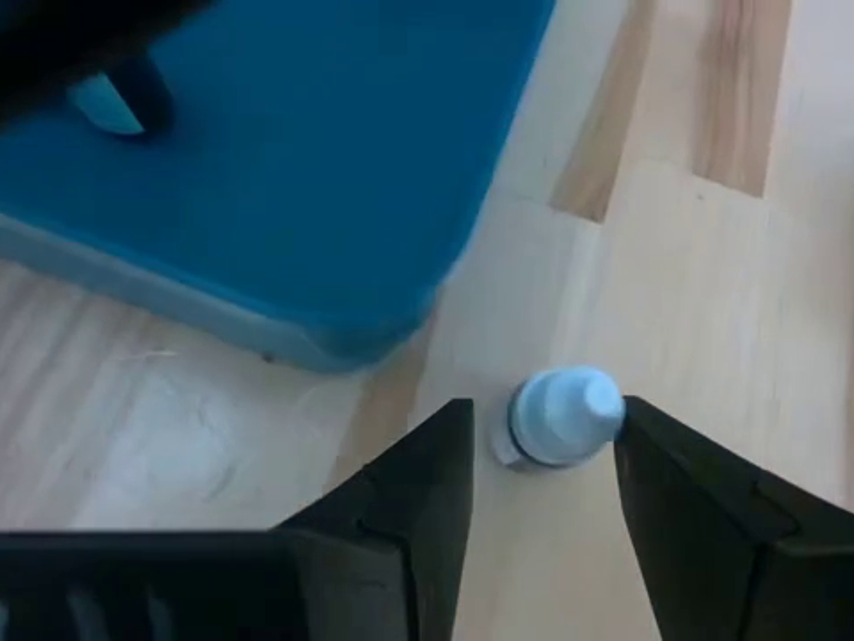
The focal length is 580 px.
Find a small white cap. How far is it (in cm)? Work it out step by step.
Pixel: (566, 412)
Edge pixels: (565, 369), (565, 465)
Size in pixels = 465 − 369 = 96 px
Physical size ≈ 1.8 cm
Depth = focal length × physical size / size in pixels = 580 × 1.8 / 96 = 10.9 cm
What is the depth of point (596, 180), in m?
0.162
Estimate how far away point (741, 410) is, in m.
0.149
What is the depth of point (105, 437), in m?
0.120
